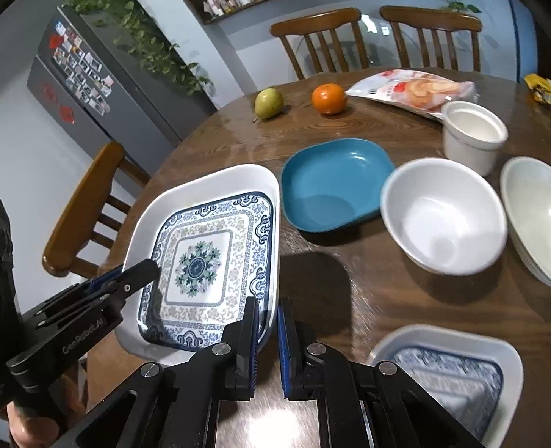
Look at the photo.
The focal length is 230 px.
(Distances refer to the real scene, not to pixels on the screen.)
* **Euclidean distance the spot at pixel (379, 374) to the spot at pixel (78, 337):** 13.7 centimeters
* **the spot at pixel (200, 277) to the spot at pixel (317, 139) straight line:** 27.8 centimeters
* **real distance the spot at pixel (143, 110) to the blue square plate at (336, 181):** 113.1 centimeters
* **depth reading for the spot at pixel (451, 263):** 16.6 centimeters
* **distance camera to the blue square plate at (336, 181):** 27.1 centimeters
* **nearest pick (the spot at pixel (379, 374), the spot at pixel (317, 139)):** the spot at pixel (379, 374)
